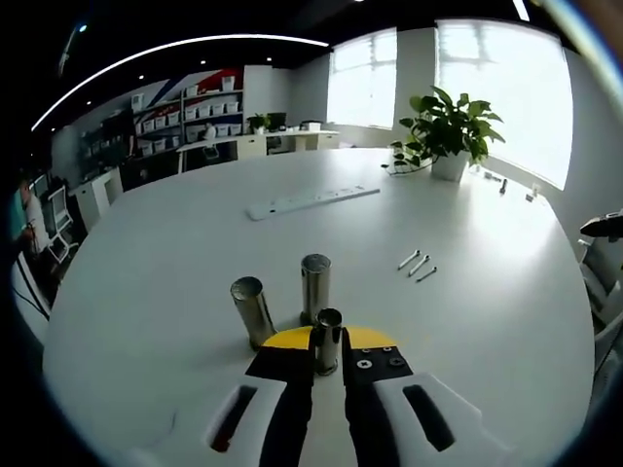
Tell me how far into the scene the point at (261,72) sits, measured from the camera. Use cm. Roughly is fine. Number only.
395
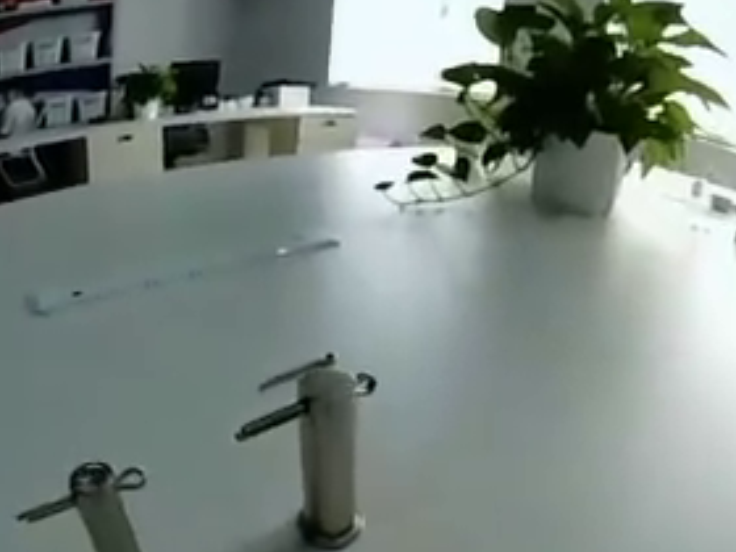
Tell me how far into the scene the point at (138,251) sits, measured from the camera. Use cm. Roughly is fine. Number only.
53
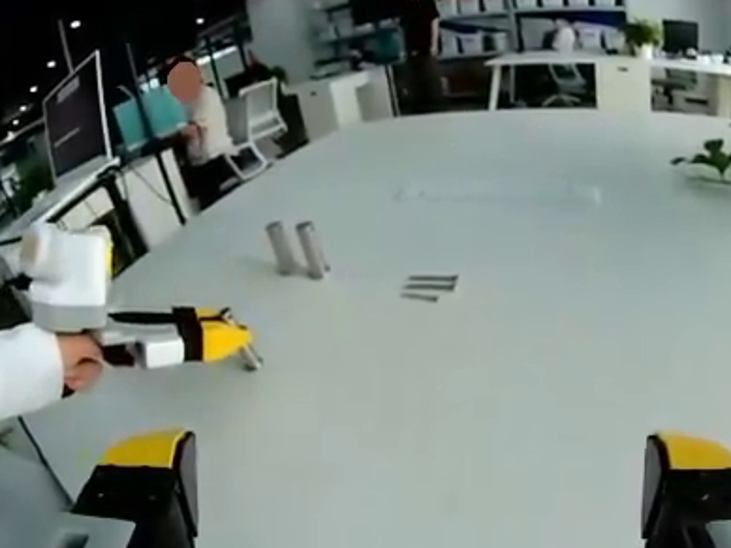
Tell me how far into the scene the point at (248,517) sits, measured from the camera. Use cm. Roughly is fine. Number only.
22
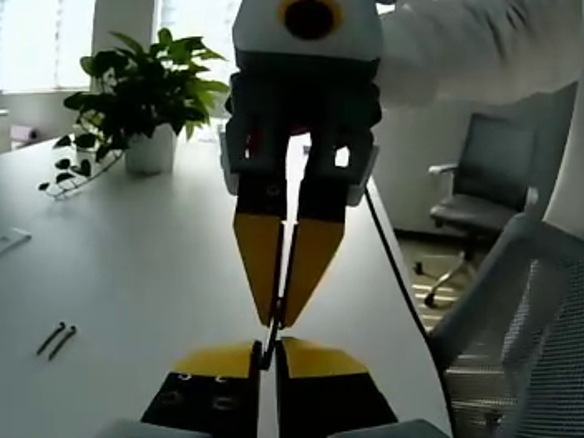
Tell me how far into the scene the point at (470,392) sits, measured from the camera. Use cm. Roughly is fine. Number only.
28
